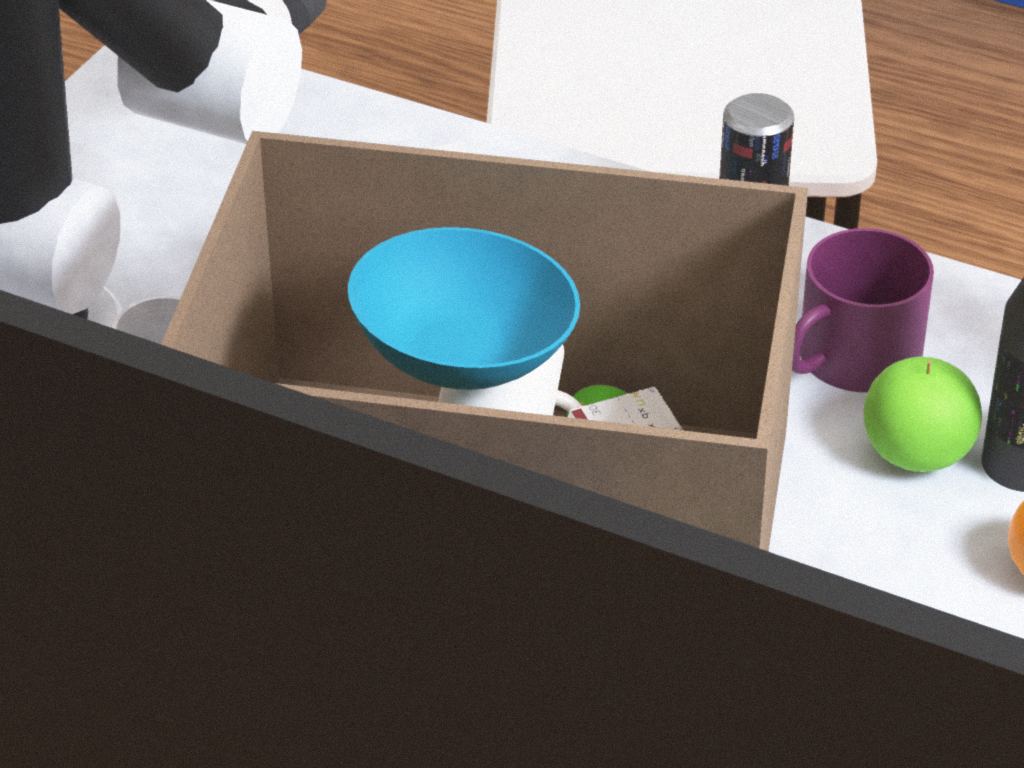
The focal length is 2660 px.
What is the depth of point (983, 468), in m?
1.885
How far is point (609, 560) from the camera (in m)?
1.191
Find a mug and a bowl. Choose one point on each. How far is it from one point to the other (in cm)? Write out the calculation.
Mug: at (859, 330), depth ≈ 190.9 cm
Bowl: at (463, 306), depth ≈ 178.6 cm
Difference in the image plane ≈ 28.2 cm
Depth difference = 190.9 - 178.6 = 12.3 cm
Distance = √(difference in the image plane² + depth difference²) = √(28.2² + 12.3²) = 30.8 cm
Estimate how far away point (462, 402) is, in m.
1.749
